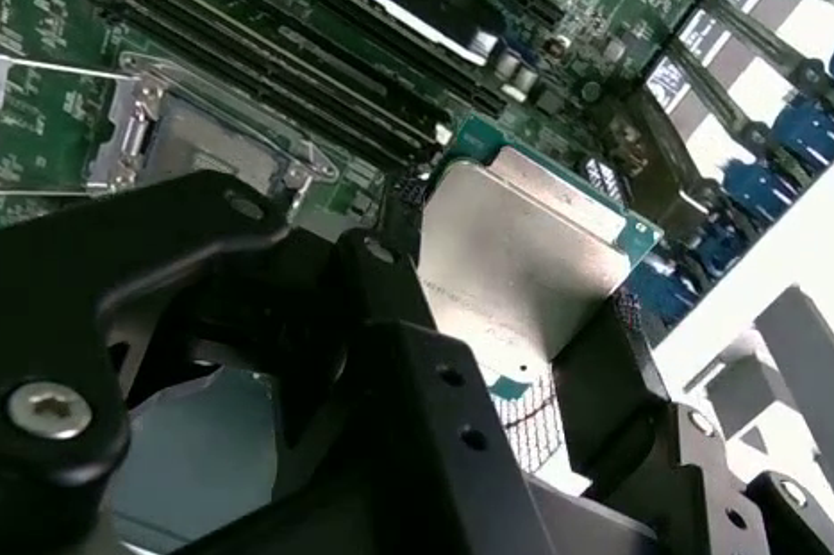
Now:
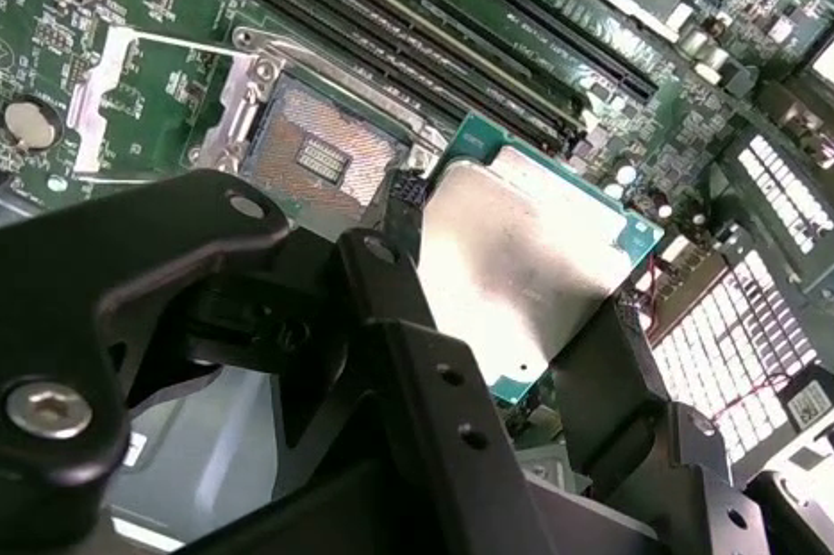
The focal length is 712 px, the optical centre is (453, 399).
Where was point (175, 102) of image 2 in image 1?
[73, 119]
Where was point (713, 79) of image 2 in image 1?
[520, 98]
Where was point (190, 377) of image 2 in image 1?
on the gripper
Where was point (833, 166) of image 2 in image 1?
[639, 174]
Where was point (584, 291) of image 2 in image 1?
moved
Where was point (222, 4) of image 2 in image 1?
[107, 31]
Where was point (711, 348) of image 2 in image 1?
hidden
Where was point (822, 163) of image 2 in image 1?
[631, 171]
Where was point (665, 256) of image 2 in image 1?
hidden
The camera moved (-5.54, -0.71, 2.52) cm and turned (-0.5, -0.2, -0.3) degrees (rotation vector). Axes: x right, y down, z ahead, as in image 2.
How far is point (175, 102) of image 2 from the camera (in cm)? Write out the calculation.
Match in image 1: (73, 119)
Lens distortion: small
Without the rotation = (73, 119) rotated by (0.5, 0.2, 0.3) degrees = (76, 110)
Parallax in x = 76 - 175 = -99 px
Pixels from centre = 76 - 453 = -377 px
Depth = (focal length * move right - pixels from centre * move ahead) / parallax = (712 * (-5.54) - (-377) * 2.52) / (-99) = (-3944.48 - (-950.04)) / (-99) = -2994.44 / (-99) = 30.2 cm
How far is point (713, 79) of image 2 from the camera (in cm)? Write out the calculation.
Match in image 1: (520, 98)
Lens distortion: small
Without the rotation = (520, 98) rotated by (0.5, 0.2, 0.3) degrees = (524, 91)
Parallax in x = 524 - 713 = -189 px
Pixels from centre = 524 - 453 = 71 px
Depth = (focal length * move right - pixels from centre * move ahead) / parallax = (712 * (-5.54) - 71 * 2.52) / (-189) = (-3944.48 - 178.92) / (-189) = -4123.4 / (-189) = 21.8 cm
